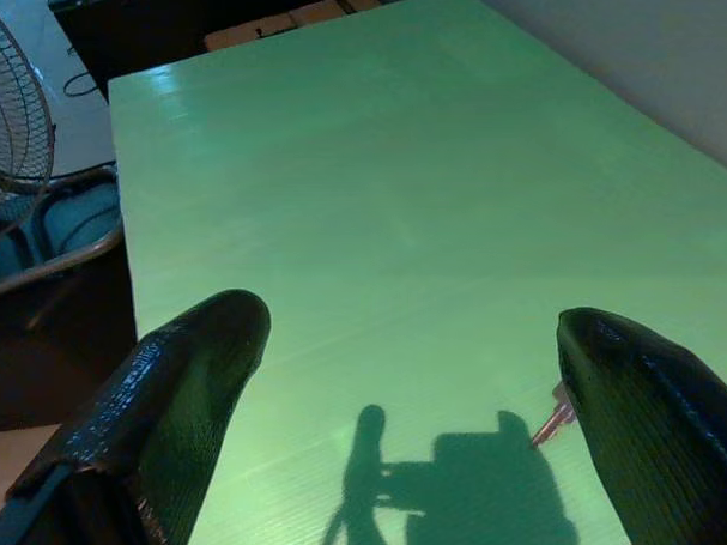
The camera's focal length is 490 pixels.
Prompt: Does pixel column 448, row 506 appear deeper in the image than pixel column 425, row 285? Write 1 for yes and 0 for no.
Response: 0

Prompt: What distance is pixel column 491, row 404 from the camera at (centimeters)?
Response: 27.3 cm.

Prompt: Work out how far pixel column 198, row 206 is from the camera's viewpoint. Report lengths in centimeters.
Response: 40.3 cm.

